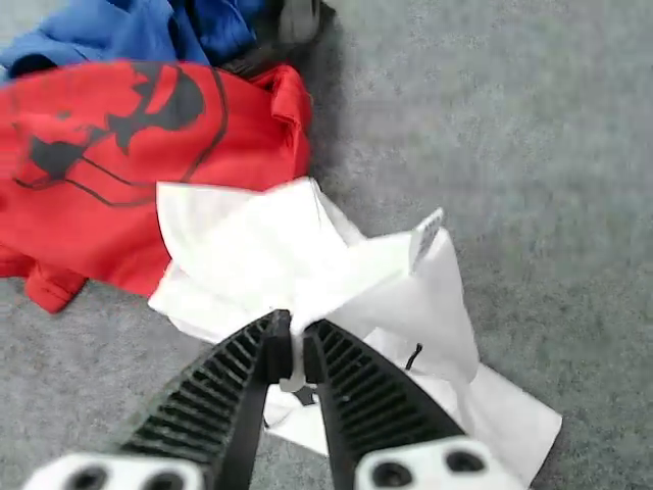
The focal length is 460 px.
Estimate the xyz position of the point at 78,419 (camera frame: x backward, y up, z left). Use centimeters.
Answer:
(-29.1, -11.1, 14.8)

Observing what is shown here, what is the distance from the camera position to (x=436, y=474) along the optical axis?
71 mm

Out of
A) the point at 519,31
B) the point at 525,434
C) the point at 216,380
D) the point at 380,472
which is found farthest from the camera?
the point at 519,31

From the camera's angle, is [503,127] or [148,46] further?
[503,127]

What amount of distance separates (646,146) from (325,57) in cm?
23.1

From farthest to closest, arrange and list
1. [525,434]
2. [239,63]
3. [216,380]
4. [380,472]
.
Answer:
[239,63], [525,434], [216,380], [380,472]

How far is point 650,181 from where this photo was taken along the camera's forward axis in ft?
0.989

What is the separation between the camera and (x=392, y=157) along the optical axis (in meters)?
0.324

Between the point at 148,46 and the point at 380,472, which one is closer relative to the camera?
the point at 380,472

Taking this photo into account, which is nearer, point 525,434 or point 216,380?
point 216,380

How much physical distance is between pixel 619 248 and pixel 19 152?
0.365 m

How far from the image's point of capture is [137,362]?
0.298 meters

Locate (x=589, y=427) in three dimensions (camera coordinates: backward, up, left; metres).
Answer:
(-0.263, -0.105, -0.156)

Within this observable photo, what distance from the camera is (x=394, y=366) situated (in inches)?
4.06

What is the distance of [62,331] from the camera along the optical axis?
309 mm

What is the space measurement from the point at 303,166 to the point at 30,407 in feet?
0.763

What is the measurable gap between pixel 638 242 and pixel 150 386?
319mm

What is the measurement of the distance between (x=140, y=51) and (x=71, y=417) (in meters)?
0.227

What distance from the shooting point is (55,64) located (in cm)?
28.0

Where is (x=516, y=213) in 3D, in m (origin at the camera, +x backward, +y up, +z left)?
(-0.303, 0.018, -0.132)

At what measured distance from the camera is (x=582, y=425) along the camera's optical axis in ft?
0.865

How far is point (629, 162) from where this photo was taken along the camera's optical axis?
307 mm

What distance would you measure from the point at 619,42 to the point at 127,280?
1.253ft
